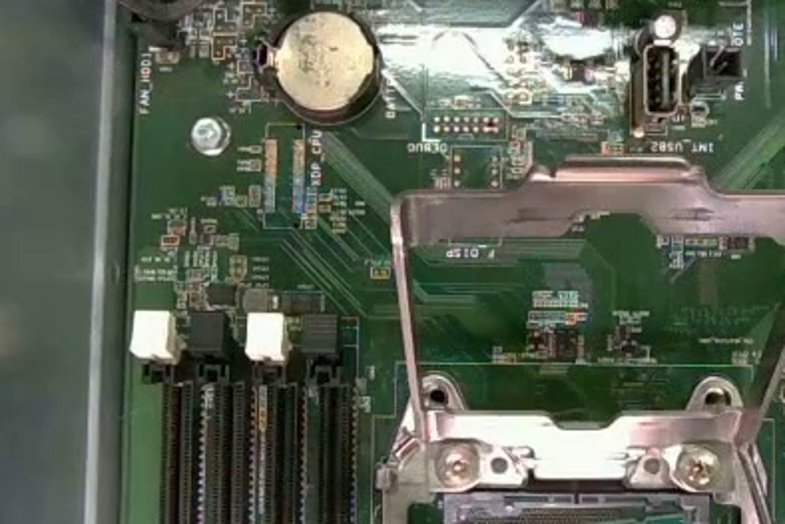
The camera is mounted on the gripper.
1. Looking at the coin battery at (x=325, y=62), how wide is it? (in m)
About 0.022 m
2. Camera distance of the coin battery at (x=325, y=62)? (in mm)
About 156 mm
